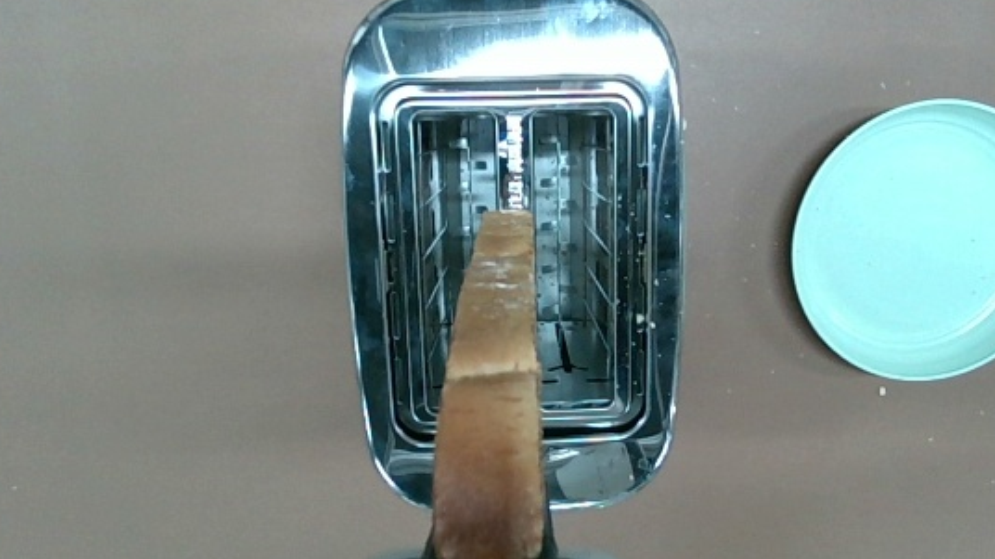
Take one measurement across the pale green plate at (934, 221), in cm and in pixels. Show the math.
Actual size ~ 19.7 cm
Edge pixels: (931, 101), (931, 377)
Apparent size = 377 - 101 = 276 px
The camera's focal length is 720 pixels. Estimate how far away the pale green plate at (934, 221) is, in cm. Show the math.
Depth = focal length * actual size / apparent size = 720 * 19.7 / 276 = 51.4 cm
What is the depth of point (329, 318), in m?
0.508
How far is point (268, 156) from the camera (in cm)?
48.6
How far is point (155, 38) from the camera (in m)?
0.469
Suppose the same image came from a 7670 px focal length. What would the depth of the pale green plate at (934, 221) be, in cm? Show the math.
Depth = focal length * actual size / apparent size = 7670 * 19.7 / 276 = 547.5 cm
